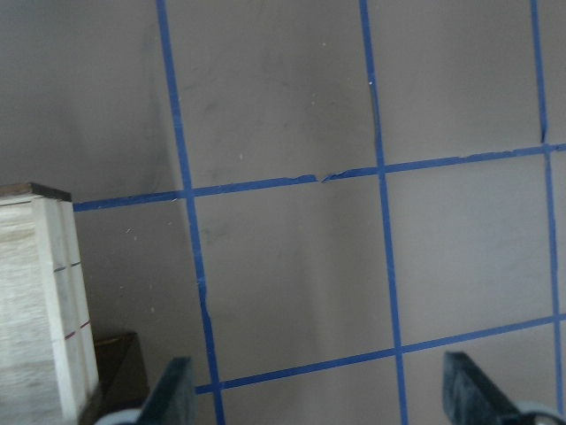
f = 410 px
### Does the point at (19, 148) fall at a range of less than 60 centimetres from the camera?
Yes.

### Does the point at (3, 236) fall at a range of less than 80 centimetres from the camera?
Yes.

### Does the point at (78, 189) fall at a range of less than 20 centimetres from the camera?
No.

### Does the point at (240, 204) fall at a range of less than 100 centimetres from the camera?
Yes.

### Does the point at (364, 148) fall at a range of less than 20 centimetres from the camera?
No.

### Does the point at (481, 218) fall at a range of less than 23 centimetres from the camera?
No.

